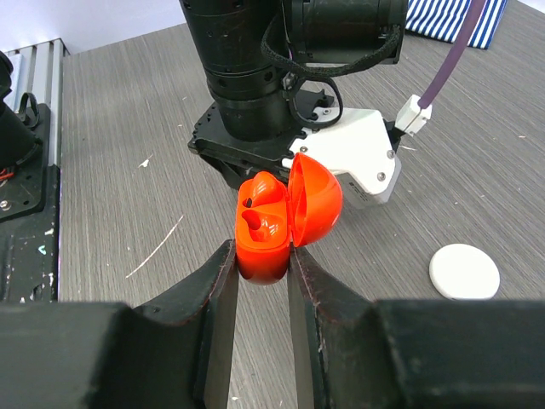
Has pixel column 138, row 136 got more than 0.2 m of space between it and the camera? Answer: Yep.
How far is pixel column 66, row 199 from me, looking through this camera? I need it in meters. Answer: Roughly 0.366 m.
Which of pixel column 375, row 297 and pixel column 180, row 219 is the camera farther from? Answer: Pixel column 180, row 219.
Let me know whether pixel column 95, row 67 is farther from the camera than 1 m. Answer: Nope.
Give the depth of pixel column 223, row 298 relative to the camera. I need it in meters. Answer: Roughly 0.096 m.
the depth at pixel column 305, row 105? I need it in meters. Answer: Roughly 0.252 m.
